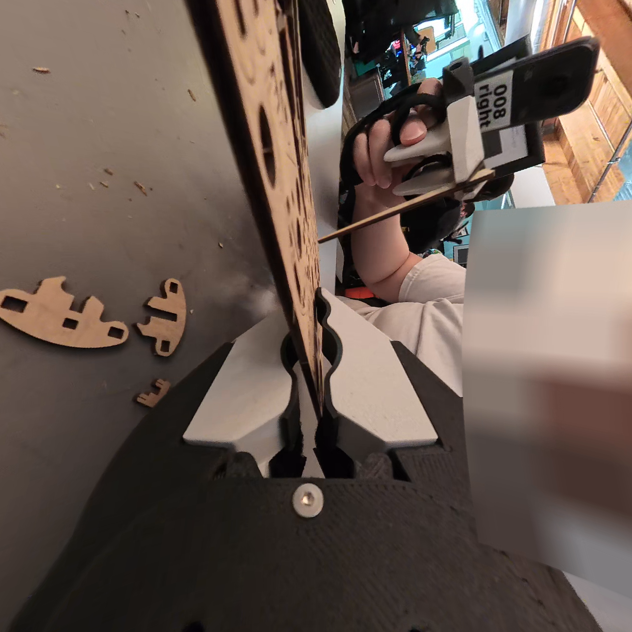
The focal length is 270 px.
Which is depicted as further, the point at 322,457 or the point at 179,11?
the point at 322,457

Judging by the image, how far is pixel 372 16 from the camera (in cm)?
170.4

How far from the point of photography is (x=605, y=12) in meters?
3.725

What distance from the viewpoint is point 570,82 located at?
199 millimetres

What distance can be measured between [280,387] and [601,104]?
6.851 meters

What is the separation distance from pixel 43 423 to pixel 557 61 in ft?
1.165

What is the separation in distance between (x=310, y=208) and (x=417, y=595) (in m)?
0.129

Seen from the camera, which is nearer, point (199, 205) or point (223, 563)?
point (223, 563)

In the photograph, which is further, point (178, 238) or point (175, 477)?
point (178, 238)

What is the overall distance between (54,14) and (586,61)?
0.309 meters

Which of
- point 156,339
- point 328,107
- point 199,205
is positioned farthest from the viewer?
point 328,107

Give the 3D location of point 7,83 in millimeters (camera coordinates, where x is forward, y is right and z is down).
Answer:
(73, -85, -64)

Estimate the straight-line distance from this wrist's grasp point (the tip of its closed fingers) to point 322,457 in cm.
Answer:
13.0

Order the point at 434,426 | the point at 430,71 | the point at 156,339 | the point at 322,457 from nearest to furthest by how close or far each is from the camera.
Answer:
the point at 434,426, the point at 156,339, the point at 322,457, the point at 430,71

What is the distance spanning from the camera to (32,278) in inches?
2.85

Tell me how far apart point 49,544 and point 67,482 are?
14 mm

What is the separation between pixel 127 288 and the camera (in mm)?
94

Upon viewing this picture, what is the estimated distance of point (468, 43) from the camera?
175.83 inches

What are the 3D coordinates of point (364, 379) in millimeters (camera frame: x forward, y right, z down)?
(81, 15, 19)

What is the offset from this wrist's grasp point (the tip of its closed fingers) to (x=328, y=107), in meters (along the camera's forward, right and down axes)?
(0.172, 0.016, -0.241)

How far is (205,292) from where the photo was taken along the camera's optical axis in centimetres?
12.5

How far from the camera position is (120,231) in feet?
0.310

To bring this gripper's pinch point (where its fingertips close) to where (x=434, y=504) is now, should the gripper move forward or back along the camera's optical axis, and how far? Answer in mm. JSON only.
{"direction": "back", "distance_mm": 103}

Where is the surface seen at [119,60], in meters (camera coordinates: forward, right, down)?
(0.102, -0.075, -0.098)

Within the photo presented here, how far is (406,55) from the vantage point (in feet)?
10.516

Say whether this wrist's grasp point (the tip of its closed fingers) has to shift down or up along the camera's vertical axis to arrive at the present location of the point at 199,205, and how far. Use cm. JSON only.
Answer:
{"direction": "up", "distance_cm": 3.9}

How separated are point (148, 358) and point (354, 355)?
2.95 inches
